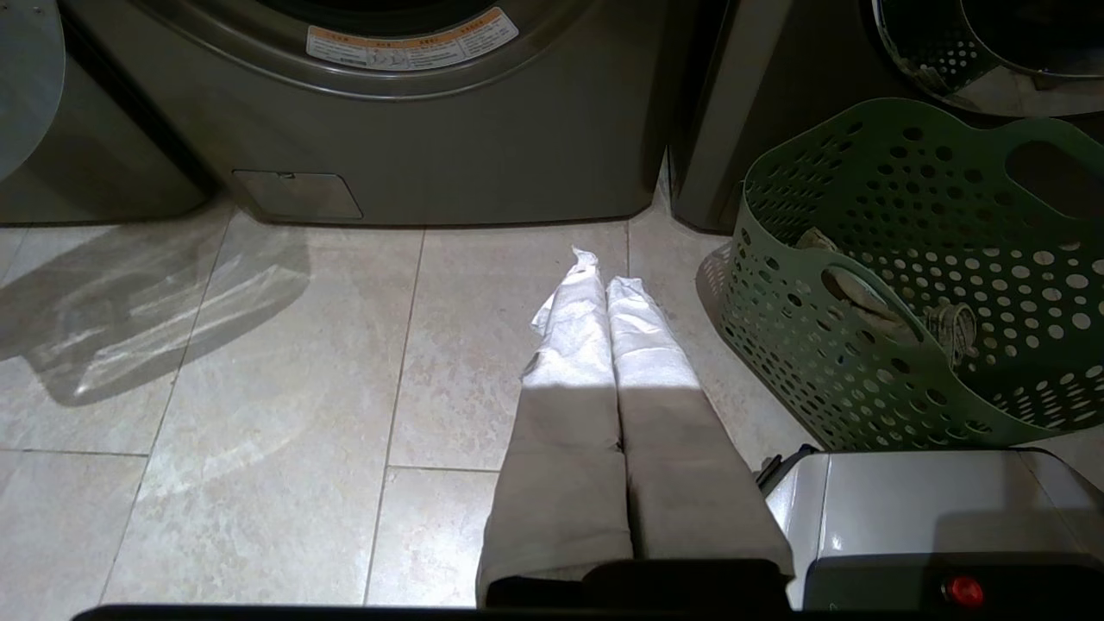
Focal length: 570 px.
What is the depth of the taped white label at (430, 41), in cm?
63.0
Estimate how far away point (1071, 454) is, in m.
0.781
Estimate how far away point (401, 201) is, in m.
0.840
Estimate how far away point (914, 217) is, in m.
0.708
